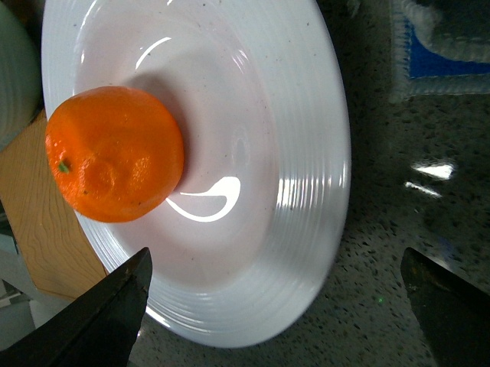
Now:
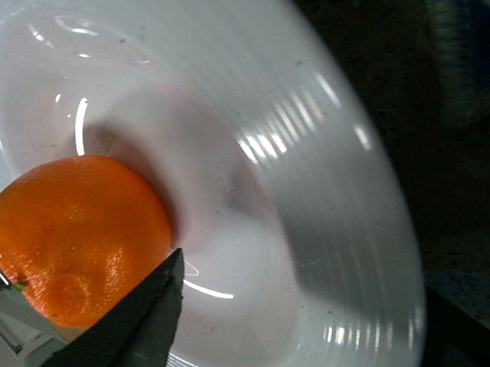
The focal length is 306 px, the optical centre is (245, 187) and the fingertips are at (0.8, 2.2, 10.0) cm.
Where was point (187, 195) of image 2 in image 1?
[205, 140]
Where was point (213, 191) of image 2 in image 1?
[227, 139]
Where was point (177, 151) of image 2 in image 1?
[209, 102]
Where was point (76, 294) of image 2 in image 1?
[105, 182]
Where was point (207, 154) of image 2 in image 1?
[231, 108]
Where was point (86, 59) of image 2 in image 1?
[167, 19]
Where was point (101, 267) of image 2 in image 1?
[129, 167]
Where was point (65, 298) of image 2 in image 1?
[97, 181]
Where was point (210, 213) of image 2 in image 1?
[220, 157]
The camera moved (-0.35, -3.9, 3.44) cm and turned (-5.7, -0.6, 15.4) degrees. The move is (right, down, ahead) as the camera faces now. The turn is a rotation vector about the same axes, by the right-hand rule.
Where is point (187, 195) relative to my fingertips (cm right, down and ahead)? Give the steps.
In image 1: (205, 140)
Lens distortion: small
With the camera's turn undone = (205, 140) rotated by (5.7, 0.6, -15.4) degrees = (192, 121)
Shift in y = 121 - 195 = -74 px
Pixels from centre = 121 - 187 = -66 px
Depth = (focal length * move down - pixels from centre * move ahead) / shift = (306 * (-3.9) - (-66) * 3.44) / (-74) = (-1193.4 - (-227.04)) / (-74) = -966.36 / (-74) = 13.1 cm
Right of the camera = (x - centre x) * depth / focal length = (187 - 245) * 13.1 / 306 = -2.5 cm
Down from the camera = (y - centre y) * depth / focal length = (195 - 187) * 13.1 / 306 = 0.3 cm
From the fingertips = (right, down, depth) - fingertips = (-2.5, 0.3, 13.1) - (0.8, 2.2, 10.0) = (-3.3, -1.9, 3.1) cm
Between the fingers? no
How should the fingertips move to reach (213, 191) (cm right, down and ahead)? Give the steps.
In image 1: (227, 139)
Lens distortion: small
With the camera's turn undone = (227, 139) rotated by (5.7, 0.6, -15.4) degrees = (213, 114)
Shift in y = 114 - 191 = -77 px
Pixels from centre = 114 - 187 = -73 px
Depth = (focal length * move down - pixels from centre * move ahead) / shift = (306 * (-3.9) - (-73) * 3.44) / (-77) = (-1193.4 - (-251.12)) / (-77) = -942.28 / (-77) = 12.2 cm
Right of the camera = (x - centre x) * depth / focal length = (213 - 245) * 12.2 / 306 = -1.3 cm
Down from the camera = (y - centre y) * depth / focal length = (191 - 187) * 12.2 / 306 = 0.2 cm
From the fingertips = (right, down, depth) - fingertips = (-1.3, 0.2, 12.2) - (0.8, 2.2, 10.0) = (-2.1, -2.0, 2.2) cm
Between the fingers? no
